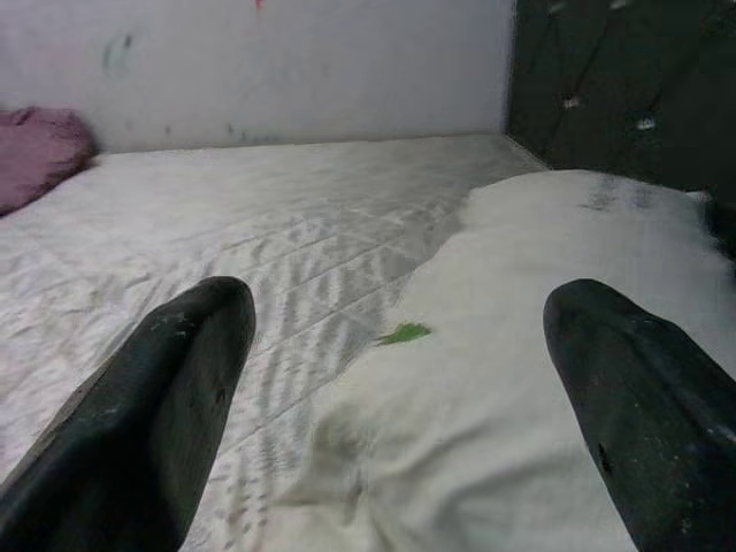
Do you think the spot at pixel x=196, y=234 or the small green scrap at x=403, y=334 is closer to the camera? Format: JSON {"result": "small green scrap at x=403, y=334"}
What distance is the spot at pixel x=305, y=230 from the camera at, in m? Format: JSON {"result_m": 0.878}
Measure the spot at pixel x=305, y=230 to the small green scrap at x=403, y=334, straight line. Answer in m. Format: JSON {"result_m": 0.533}
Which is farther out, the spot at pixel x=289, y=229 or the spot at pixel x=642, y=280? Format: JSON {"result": "spot at pixel x=289, y=229"}
